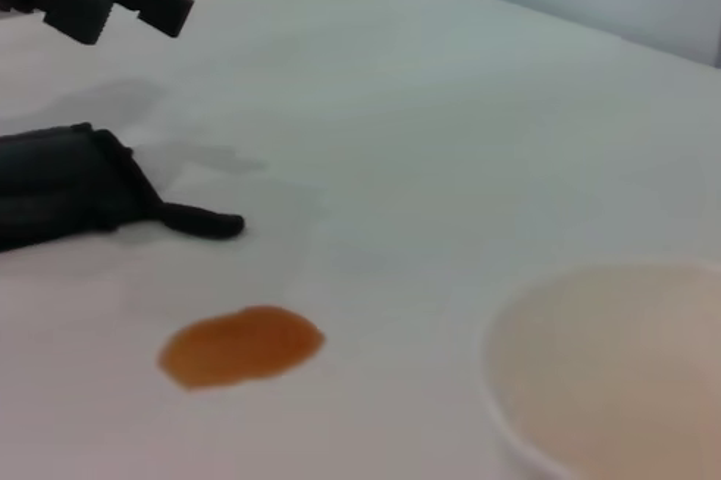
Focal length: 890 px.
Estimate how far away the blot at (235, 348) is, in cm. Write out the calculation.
Actual size ≈ 5.0 cm
Edge pixels: (163, 369), (314, 327)
Size in pixels = sqrt((314 - 163)^2 + (369 - 327)^2) = 157 px
Depth = focal length * actual size / size in pixels = 890 * 5.0 / 157 = 28.3 cm
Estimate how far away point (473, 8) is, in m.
0.67
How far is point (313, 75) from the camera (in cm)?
54.0
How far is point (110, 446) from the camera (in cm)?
25.3
